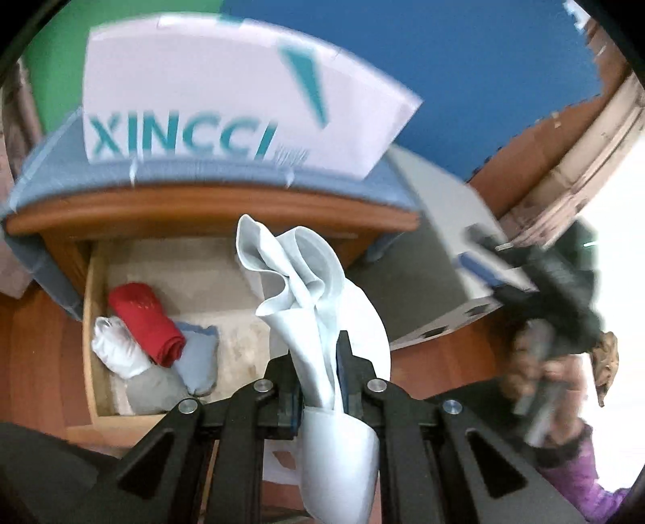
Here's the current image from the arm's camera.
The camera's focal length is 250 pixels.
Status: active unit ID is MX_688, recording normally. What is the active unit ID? The active unit ID is MX_688.
Check which of the red roll located at (145,318) and the surface at (416,105) is farther from the camera. The red roll located at (145,318).
The surface at (216,143) and the surface at (498,279): which one is nearer to the camera? The surface at (216,143).
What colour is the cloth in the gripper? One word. White
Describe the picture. A black gripper holds a white cloth near an open wooden drawer with red, white, grey and blue fabric bundles inside, while a person's hand holds another device on the right.
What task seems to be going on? A gripper holding a white cloth seems to be putting rolled fabric items into an open drawer.
What's the z-distance of the surface at (187,310) from the camera? 32.5 cm.
